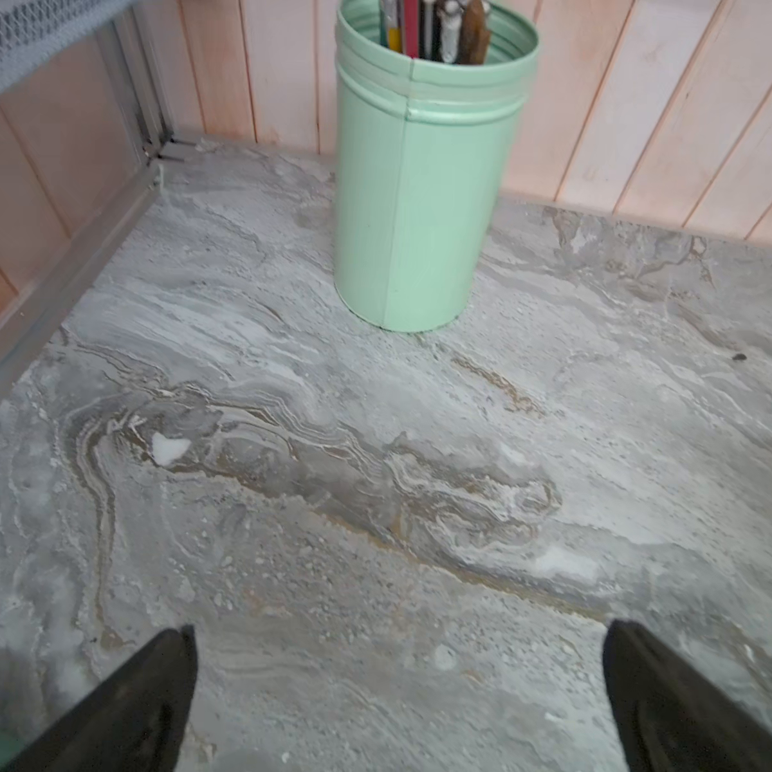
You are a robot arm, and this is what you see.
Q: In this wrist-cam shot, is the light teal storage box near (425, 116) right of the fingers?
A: yes
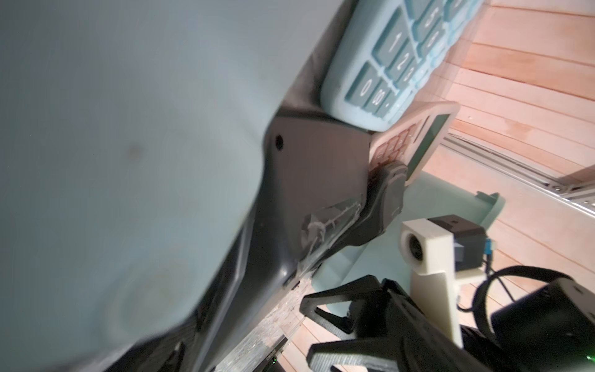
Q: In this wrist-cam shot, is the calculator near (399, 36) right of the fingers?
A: yes
